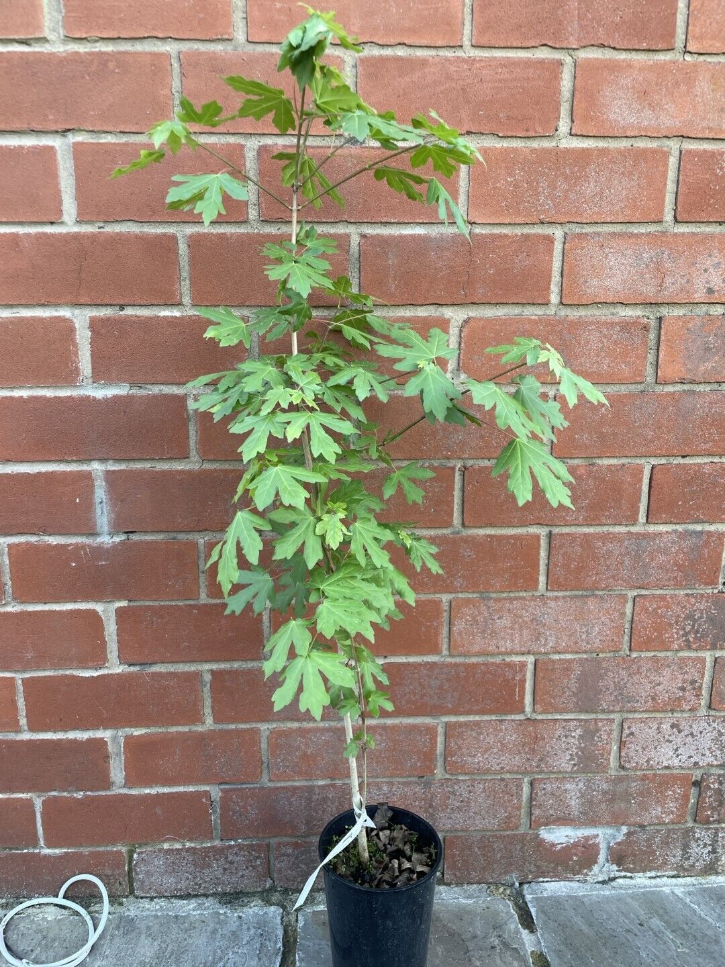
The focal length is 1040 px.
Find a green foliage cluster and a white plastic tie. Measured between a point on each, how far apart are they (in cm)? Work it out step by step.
Green foliage cluster: pixel (334, 393), depth ≈ 108.1 cm
White plastic tie: pixel (337, 849), depth ≈ 117.3 cm
Difference in the image plane ≈ 50.7 cm
Depth difference = 117.3 - 108.1 = 9.2 cm
Straight-line distance = √(difference in the image plane² + depth difference²) = √(50.7² + 9.2²) = 51.5 cm
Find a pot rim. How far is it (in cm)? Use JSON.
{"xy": [395, 889], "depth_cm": 116.7}
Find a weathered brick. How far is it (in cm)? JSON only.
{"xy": [468, 90], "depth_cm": 121.0}
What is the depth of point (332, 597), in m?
1.04
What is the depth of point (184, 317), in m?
1.25
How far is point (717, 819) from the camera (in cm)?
142.2
